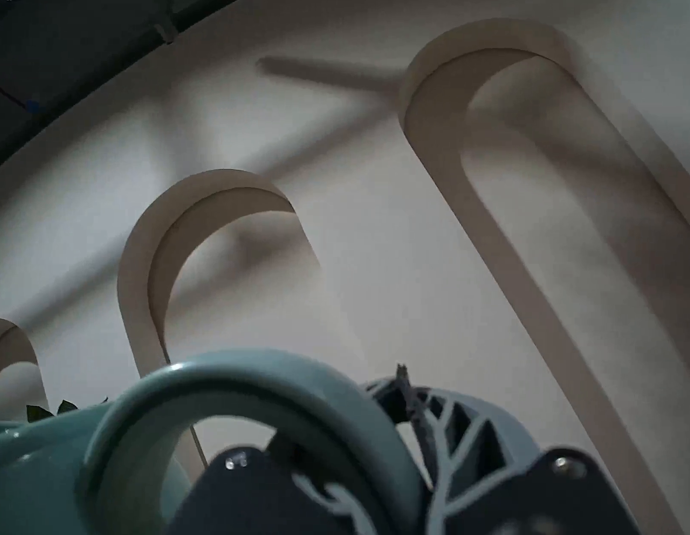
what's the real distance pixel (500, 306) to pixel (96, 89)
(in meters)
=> 2.19
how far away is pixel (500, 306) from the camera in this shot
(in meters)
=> 1.28
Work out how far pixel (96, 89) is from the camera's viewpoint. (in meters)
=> 2.06
